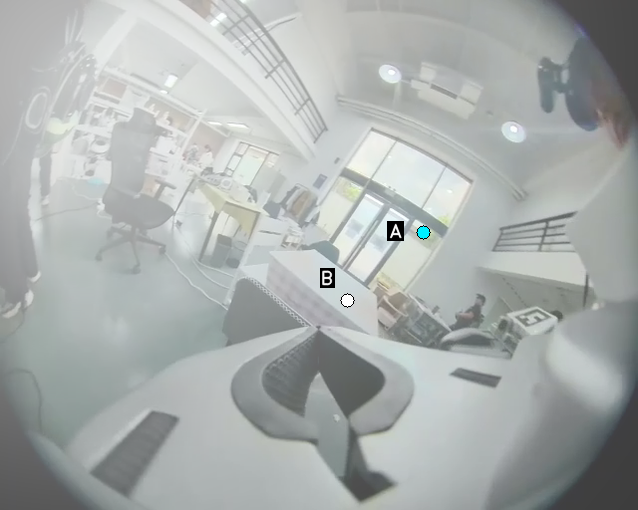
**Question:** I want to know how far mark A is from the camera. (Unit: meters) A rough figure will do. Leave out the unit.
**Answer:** 3.4

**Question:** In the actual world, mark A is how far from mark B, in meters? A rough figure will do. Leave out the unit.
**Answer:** 3.7

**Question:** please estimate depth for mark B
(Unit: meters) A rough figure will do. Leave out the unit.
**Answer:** 0.8

